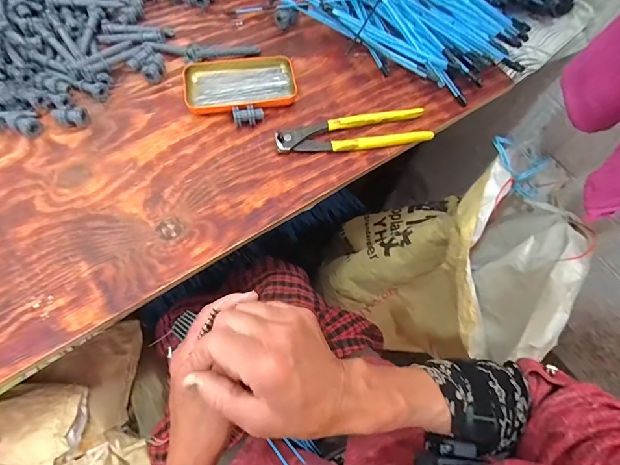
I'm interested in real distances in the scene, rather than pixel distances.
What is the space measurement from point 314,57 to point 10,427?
71.7 centimetres

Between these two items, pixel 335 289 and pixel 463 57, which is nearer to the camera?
pixel 463 57

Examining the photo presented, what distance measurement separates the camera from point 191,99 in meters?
0.48

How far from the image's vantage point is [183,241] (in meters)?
0.41

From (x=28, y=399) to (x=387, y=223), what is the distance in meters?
0.77

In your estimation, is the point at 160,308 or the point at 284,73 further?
the point at 160,308

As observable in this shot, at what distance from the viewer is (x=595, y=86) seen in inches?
18.12

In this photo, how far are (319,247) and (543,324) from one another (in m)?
0.64

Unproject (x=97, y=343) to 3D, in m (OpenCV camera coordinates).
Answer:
(-0.390, 0.203, 0.664)

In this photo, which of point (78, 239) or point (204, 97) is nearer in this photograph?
point (78, 239)

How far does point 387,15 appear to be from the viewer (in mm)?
514

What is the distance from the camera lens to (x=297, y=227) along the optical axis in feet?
3.41

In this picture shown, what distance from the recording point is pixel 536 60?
0.59m

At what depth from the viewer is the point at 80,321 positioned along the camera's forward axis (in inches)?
14.57

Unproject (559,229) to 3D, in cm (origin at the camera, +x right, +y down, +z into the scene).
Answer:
(40.5, -0.5, 59.4)

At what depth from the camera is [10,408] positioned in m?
0.56

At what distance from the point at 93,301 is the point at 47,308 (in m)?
0.05

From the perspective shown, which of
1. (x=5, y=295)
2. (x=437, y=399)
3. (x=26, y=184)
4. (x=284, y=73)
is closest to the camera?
(x=437, y=399)

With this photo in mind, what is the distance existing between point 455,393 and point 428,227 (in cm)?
40.0

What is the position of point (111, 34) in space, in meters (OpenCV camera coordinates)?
(-0.287, -0.286, 0.521)

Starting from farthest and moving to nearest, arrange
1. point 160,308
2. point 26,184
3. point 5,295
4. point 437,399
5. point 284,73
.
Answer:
point 160,308 → point 284,73 → point 26,184 → point 5,295 → point 437,399

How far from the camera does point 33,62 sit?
0.47m

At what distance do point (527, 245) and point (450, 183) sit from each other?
489mm
